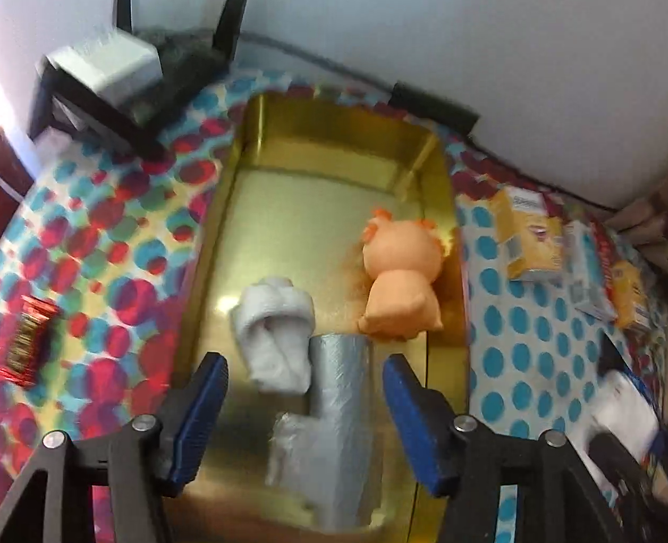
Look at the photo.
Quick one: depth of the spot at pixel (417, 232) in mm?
200 millimetres
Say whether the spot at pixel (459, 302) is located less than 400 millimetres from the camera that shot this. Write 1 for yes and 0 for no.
1
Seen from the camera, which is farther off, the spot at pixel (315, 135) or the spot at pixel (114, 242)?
the spot at pixel (315, 135)
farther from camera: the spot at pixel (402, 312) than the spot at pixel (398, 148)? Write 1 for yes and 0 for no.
0
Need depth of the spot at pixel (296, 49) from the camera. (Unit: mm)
286 millimetres
